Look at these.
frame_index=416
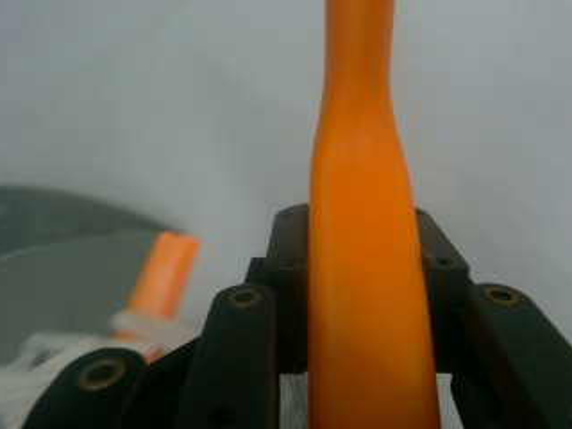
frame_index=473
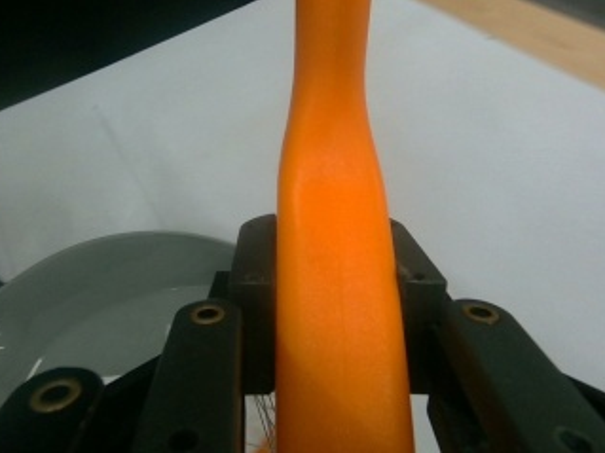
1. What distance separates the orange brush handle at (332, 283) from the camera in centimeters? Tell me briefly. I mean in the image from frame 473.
I'd say 7.7 cm.
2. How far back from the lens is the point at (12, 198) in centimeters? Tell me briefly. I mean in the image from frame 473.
The camera is 28.1 cm from the point at (12, 198).
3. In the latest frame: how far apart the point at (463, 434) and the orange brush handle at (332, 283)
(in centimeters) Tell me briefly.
Close to 3.2 cm.
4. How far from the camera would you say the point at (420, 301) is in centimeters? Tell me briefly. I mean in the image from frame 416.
Maybe 7.3 cm.
